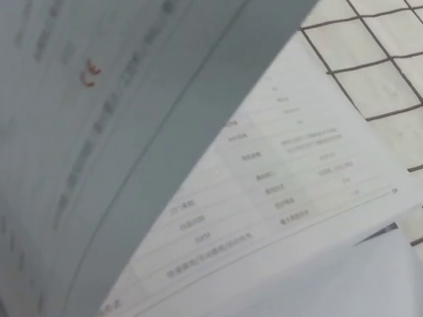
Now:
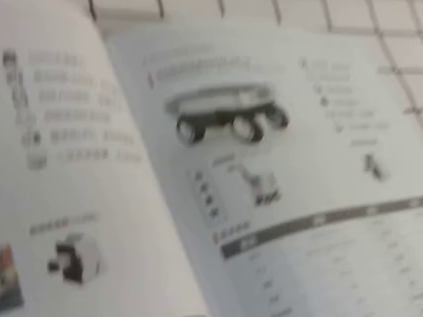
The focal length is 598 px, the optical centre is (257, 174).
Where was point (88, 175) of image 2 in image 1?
out of view
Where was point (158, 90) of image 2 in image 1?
out of view
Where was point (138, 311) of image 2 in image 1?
out of view
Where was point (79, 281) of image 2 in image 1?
out of view
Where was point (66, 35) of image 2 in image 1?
out of view
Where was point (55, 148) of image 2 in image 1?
out of view
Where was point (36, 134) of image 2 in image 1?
out of view
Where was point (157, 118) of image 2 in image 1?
out of view
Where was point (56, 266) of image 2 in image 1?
out of view
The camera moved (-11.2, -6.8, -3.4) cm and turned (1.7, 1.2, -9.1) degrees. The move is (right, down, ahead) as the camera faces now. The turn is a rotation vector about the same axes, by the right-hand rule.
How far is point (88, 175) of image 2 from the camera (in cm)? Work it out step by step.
In image 1: out of view, so can't triangulate
Estimated depth ≈ 28.5 cm
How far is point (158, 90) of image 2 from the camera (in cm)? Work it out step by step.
In image 1: out of view, so can't triangulate
Estimated depth ≈ 36.5 cm
